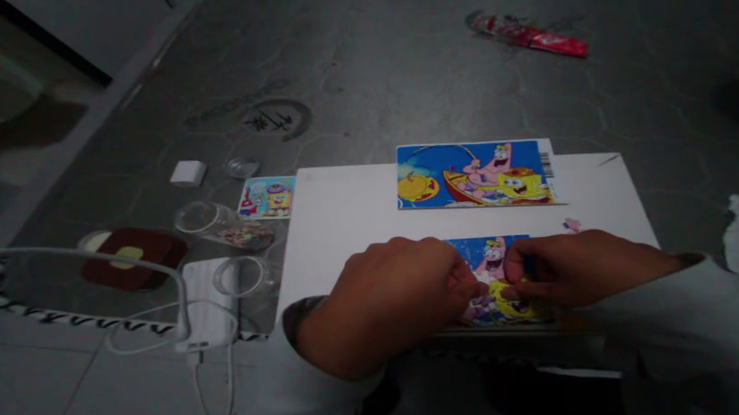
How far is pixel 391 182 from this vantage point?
29.4 centimetres

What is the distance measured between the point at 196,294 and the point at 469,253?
1.168 feet

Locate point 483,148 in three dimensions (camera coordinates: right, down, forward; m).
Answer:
(0.124, -0.084, 0.294)

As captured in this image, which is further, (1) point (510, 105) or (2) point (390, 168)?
(1) point (510, 105)

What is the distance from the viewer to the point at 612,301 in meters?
0.127

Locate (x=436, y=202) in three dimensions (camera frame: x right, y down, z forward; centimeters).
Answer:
(6.7, -0.7, 27.0)

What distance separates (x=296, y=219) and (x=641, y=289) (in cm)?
27.1

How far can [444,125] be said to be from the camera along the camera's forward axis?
492mm

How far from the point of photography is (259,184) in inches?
18.83

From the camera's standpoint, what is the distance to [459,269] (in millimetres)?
213

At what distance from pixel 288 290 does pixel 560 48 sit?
2.373ft

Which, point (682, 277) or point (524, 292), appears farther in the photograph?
point (524, 292)

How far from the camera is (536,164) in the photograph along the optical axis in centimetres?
27.7

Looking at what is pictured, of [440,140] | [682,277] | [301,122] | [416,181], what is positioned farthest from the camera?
[301,122]

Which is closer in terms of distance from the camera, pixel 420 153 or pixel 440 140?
pixel 420 153

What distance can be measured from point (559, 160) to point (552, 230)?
0.101 m

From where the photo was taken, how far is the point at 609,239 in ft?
0.531

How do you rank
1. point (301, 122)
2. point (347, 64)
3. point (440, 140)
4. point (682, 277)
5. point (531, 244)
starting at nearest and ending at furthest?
point (682, 277) → point (531, 244) → point (440, 140) → point (301, 122) → point (347, 64)

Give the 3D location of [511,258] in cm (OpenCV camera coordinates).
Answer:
(12.1, 5.7, 22.0)

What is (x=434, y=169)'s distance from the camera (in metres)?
0.293

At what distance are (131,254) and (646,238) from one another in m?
0.623

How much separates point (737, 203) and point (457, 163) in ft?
1.364

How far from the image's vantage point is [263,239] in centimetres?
40.7
